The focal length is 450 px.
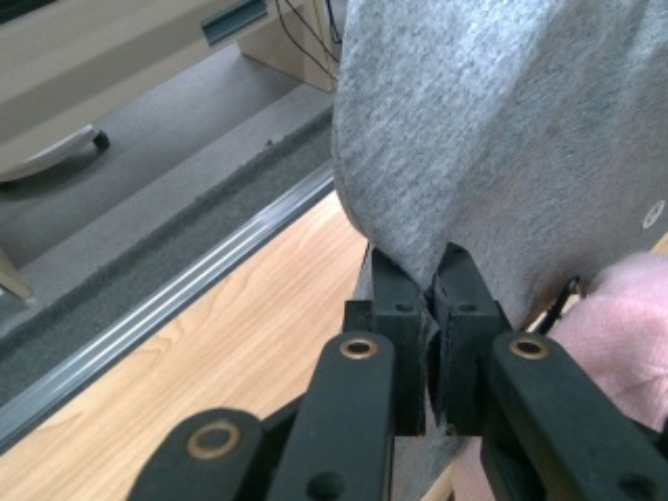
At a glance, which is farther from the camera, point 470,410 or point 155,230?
point 155,230

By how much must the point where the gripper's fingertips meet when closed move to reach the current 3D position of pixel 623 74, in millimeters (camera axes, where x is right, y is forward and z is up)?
(75, 26, 65)

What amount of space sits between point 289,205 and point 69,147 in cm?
83.0

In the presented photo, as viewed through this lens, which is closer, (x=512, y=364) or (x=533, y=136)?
(x=512, y=364)

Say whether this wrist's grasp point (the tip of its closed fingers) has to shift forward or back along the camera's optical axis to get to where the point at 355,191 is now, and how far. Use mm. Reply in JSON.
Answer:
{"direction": "back", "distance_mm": 20}

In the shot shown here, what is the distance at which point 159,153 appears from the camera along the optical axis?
62.51 inches

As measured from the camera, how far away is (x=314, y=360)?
1.166 feet

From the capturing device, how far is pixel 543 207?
0.490 feet

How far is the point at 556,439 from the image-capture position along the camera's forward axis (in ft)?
0.166

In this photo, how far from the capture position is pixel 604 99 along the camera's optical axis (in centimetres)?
13.6

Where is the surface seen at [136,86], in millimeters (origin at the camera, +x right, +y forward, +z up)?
(-506, 1209, 423)

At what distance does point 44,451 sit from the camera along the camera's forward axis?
1.161ft

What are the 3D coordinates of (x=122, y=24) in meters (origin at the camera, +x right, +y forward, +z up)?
(-0.502, 1.115, 0.539)

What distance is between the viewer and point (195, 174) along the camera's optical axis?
1483 millimetres

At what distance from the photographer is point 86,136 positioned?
1.604 meters

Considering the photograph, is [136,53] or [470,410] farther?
[136,53]

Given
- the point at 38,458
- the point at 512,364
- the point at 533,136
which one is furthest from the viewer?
the point at 38,458

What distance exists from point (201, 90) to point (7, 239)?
0.831 meters

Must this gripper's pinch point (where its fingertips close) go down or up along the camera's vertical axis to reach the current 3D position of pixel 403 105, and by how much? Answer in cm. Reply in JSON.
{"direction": "up", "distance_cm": 3.5}

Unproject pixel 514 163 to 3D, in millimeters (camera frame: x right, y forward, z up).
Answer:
(47, 113, 22)

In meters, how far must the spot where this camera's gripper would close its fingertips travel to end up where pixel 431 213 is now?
0.027

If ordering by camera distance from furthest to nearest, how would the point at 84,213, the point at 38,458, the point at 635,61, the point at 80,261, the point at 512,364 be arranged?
the point at 84,213
the point at 80,261
the point at 38,458
the point at 635,61
the point at 512,364

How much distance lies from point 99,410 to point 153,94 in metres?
1.728

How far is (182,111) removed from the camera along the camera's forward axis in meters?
1.722

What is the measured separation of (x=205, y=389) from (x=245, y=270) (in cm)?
11.3

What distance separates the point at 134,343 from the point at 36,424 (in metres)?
0.260

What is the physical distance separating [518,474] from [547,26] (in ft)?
0.256
